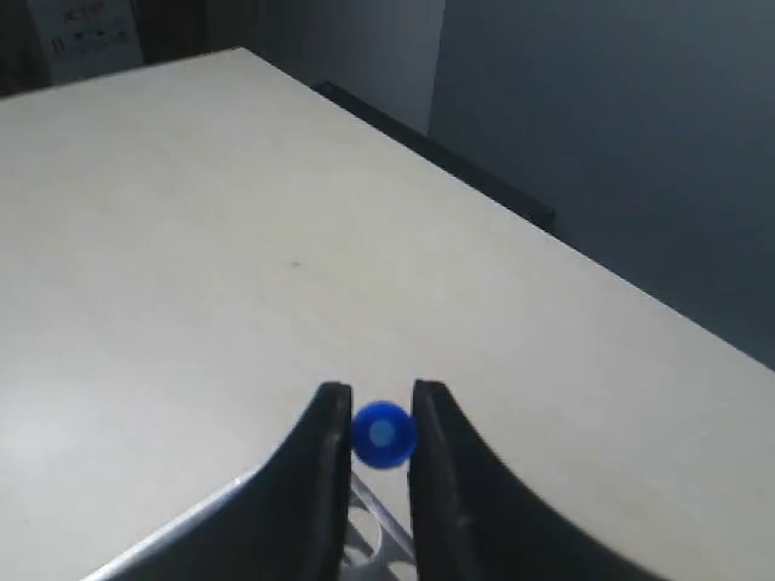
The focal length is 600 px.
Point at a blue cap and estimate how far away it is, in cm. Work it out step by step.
Pixel: (384, 433)
Edge pixels: (384, 401), (384, 469)
Size in the image = 469 - 401 = 68 px
Actual size ≈ 1.2 cm
Distance from the camera = focal length × actual size / size in the image = 600 × 1.2 / 68 = 10.6 cm
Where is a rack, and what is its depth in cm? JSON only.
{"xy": [362, 542], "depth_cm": 21.9}
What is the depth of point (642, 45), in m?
0.696
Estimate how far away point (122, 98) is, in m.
0.660
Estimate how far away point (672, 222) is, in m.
0.748
